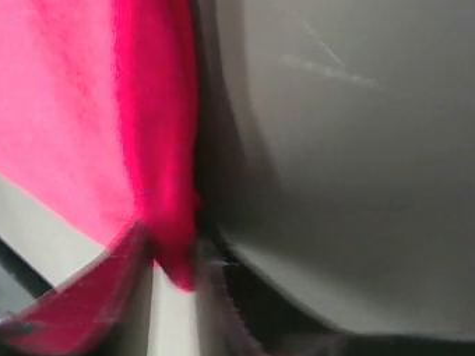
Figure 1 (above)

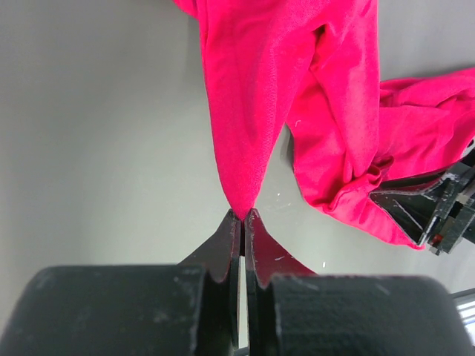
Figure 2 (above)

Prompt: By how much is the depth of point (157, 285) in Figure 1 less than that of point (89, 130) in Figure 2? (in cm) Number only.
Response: 3.5

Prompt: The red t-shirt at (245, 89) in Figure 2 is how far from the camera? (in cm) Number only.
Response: 16.8

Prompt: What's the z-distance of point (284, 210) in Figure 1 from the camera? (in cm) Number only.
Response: 12.4

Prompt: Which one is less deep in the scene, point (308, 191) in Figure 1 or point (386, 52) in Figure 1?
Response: point (386, 52) in Figure 1

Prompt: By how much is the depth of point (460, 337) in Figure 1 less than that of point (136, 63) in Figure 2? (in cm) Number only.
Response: 12.5

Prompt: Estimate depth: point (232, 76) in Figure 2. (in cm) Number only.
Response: 17.9

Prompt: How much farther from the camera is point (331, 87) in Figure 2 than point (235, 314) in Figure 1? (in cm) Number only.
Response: 18.2

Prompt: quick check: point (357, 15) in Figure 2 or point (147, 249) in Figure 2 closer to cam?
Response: point (357, 15) in Figure 2

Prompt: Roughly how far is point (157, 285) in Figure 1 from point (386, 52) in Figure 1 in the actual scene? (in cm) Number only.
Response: 13.8

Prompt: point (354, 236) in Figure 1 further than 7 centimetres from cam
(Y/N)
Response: Y

